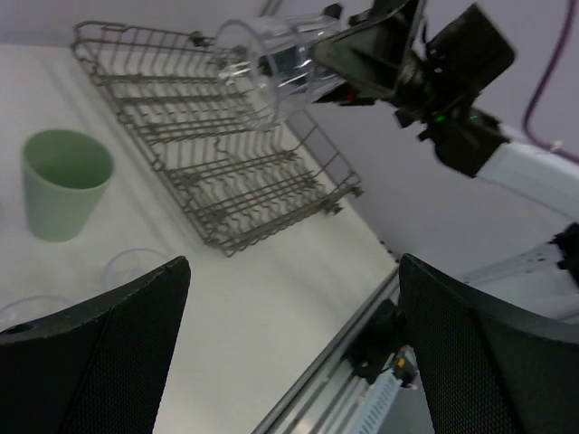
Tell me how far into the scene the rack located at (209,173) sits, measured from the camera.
The camera is 65.8 cm from the rack located at (209,173).
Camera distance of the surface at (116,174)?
The depth is 54.5 cm.
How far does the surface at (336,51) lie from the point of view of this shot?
About 26.0 cm from the camera.
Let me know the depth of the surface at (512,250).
Its depth is about 77.6 cm.
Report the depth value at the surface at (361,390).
58.4 cm from the camera.
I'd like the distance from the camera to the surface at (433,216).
It's roughly 85.2 cm from the lens.
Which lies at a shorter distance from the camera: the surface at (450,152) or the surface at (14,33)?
The surface at (450,152), by the look of it.
